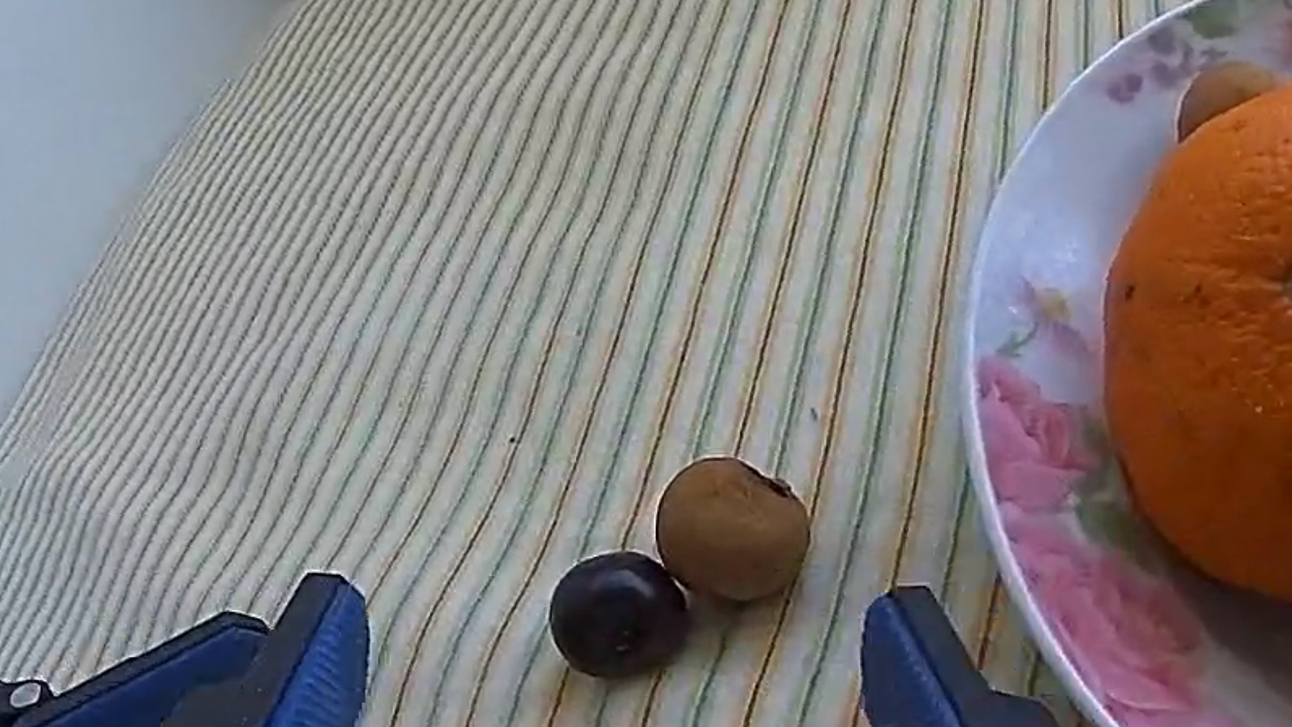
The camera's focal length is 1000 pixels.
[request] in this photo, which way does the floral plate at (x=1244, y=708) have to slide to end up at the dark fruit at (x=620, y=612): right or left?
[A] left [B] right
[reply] [A] left
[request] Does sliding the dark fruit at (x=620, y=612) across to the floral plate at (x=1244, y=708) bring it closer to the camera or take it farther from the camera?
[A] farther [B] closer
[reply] [B] closer
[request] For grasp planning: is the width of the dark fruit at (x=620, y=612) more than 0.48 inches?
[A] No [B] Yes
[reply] [B] Yes
